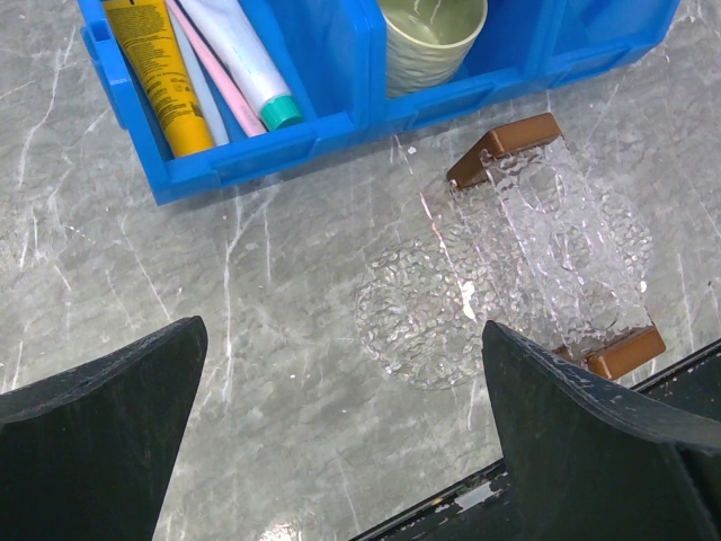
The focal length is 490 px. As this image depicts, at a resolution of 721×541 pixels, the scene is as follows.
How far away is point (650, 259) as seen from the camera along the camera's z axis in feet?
1.470

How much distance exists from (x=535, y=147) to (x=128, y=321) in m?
0.315

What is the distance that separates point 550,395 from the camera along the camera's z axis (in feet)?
0.313

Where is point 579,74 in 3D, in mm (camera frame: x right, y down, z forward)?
(197, -176, 435)

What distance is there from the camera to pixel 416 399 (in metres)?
0.364

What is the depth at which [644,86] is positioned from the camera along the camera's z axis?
49.8cm

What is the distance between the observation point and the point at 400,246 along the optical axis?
38.8cm

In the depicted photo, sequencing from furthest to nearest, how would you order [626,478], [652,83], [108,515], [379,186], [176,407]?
[652,83] > [379,186] > [176,407] > [108,515] > [626,478]

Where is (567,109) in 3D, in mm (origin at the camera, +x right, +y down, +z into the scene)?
(198, -154, 465)

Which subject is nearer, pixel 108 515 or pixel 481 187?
pixel 108 515

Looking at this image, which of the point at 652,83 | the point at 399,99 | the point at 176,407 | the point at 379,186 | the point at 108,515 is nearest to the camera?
the point at 108,515

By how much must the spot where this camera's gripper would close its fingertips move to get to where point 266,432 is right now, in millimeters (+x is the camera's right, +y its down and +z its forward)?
(-59, 92, 183)

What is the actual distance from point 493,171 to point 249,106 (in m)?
0.189

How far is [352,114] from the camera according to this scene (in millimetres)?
333

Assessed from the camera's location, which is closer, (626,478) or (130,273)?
(626,478)

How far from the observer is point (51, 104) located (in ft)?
1.135

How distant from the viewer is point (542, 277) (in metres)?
0.337

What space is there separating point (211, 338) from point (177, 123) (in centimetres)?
14.9

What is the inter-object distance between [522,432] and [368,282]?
26.7 cm

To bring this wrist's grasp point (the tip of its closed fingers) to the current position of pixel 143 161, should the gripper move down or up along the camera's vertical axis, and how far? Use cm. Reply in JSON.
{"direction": "up", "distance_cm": 8.2}

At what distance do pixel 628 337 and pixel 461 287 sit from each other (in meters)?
0.124

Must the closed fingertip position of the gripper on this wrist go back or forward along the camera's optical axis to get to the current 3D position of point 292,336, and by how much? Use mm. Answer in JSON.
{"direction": "forward", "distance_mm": 202}

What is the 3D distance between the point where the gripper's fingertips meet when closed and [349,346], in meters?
0.214

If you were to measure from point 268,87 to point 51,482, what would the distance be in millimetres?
325

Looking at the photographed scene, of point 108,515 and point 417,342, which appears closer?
point 108,515

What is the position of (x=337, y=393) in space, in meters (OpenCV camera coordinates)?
(-0.017, 0.089, 0.350)

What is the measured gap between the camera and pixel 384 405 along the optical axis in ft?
1.170
